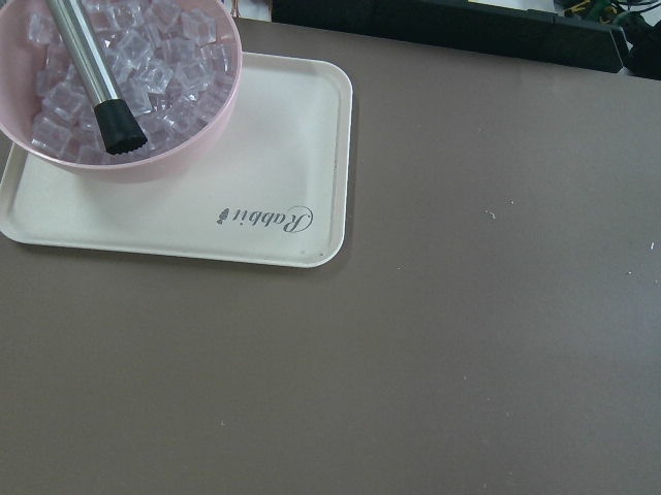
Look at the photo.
distance the spot at column 151, row 161 and the spot at column 207, row 81
In cm, please.

10.0

Depth to the spot at column 451, row 219, please. In cm, please.

46.4

The spot at column 123, row 102 is how far from the camera in cm?

36.8

